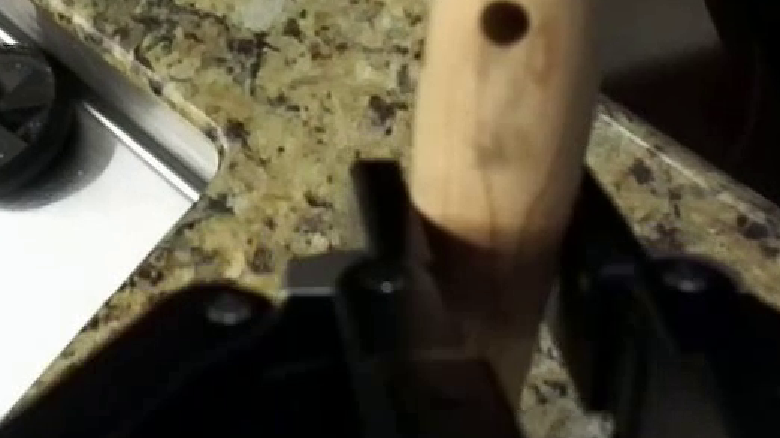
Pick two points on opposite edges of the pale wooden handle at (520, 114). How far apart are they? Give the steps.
Real span: about 2.2 cm
Opposite edges: (418, 99), (590, 125)
Span in pixels = sqrt((590 - 418)^2 + (125 - 99)^2) = 174 px
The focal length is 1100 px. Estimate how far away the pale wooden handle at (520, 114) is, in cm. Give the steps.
Distance = focal length * real span / span in pixels = 1100 * 2.2 / 174 = 13.9 cm
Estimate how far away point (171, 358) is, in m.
0.115
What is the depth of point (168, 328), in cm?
12.0
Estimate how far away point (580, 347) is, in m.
0.159
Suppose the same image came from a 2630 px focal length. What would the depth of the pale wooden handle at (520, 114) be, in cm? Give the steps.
Distance = focal length * real span / span in pixels = 2630 * 2.2 / 174 = 33.3 cm
